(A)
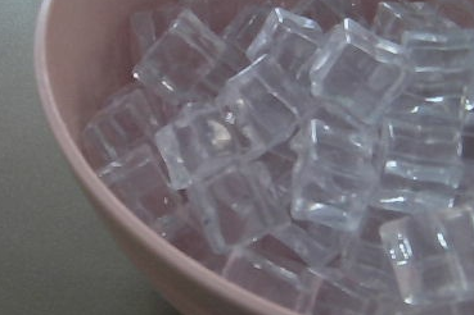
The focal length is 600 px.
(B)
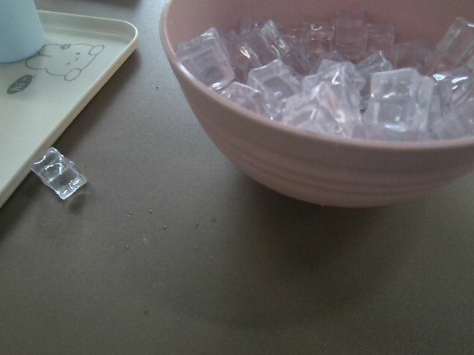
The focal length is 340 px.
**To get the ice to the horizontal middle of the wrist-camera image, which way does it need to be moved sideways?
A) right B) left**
A) right

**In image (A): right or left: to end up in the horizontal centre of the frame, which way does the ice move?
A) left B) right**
A) left

